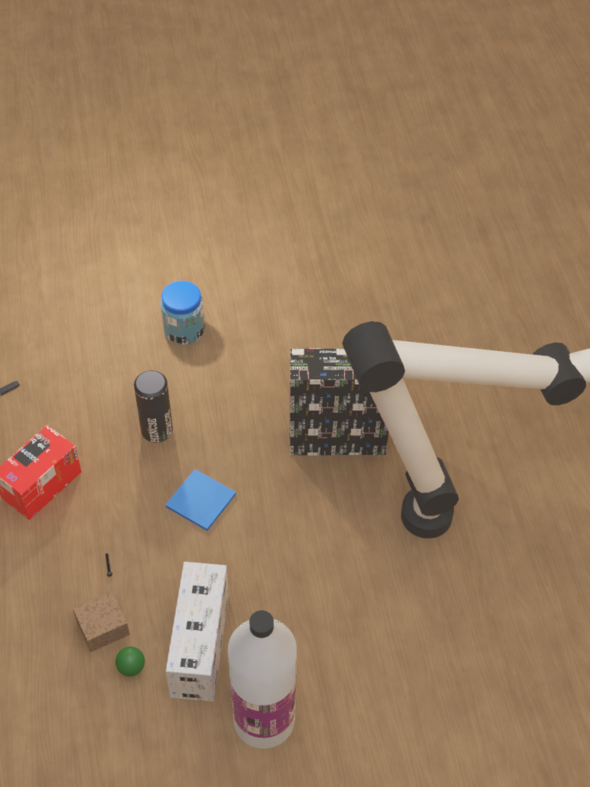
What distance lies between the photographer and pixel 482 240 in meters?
2.346

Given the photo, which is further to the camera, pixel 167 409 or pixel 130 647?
pixel 167 409

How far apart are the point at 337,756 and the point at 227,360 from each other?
0.725 meters

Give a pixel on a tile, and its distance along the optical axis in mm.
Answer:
(200, 499), 1996 mm

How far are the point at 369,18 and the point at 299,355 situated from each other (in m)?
1.125

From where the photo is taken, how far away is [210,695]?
1.787 metres

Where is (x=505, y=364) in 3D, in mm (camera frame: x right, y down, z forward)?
(286, -39, 1709)

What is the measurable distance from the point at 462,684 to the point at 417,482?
300mm

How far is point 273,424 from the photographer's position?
2.093 m

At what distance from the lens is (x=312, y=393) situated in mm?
1920

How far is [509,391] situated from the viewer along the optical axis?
213.8cm

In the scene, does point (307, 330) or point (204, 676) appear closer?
point (204, 676)

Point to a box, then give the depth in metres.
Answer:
(101, 622), 1.832 metres

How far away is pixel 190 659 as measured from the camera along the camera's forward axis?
1.743 metres

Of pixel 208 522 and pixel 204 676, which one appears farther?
pixel 208 522

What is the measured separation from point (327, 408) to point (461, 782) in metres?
0.587

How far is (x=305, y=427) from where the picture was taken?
199.3 centimetres

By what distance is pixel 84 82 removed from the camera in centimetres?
260.1

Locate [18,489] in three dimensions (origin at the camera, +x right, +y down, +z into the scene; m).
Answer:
(-0.423, 0.148, 1.922)
